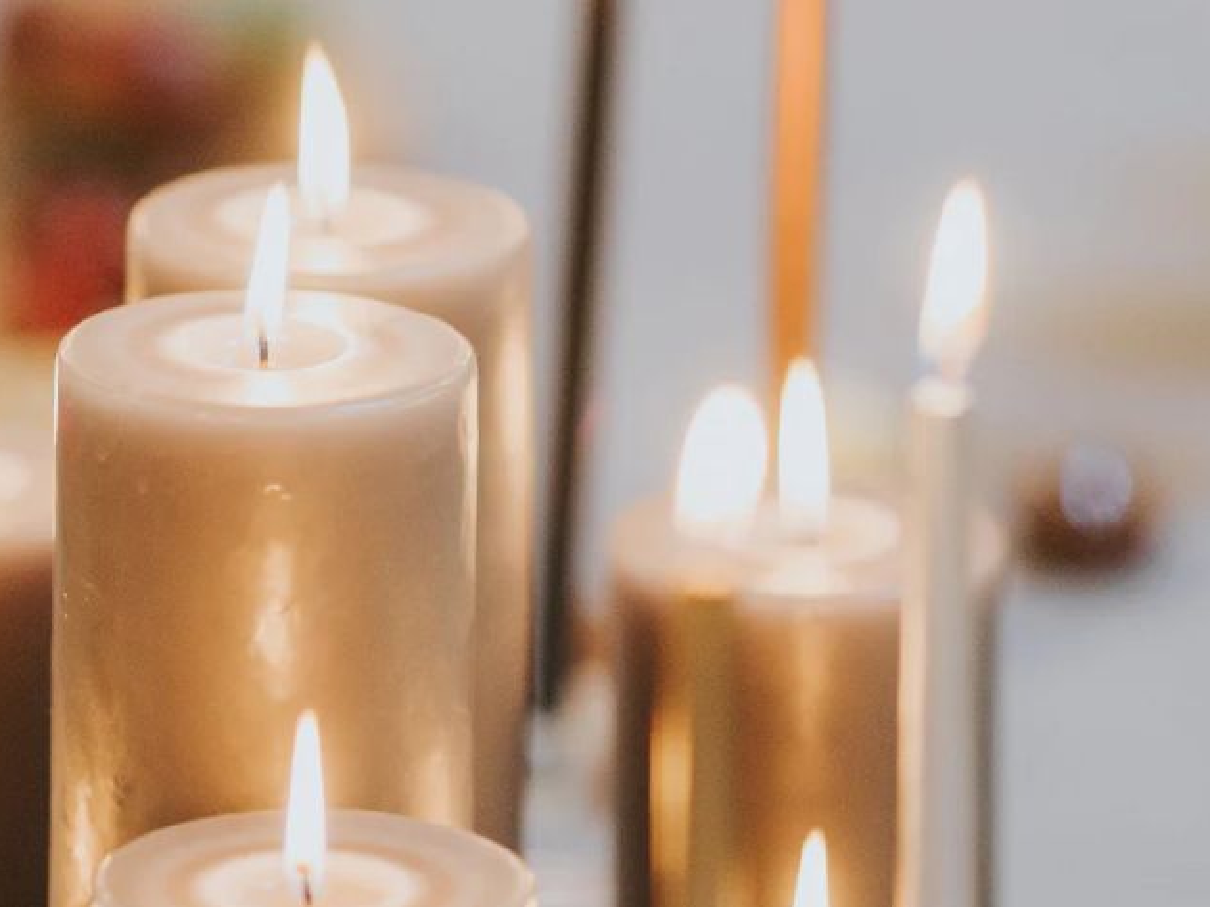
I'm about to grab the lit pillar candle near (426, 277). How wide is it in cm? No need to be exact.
Around 7 centimeters, I'd say.

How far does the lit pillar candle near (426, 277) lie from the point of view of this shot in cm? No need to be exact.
Its depth is about 86 centimeters.

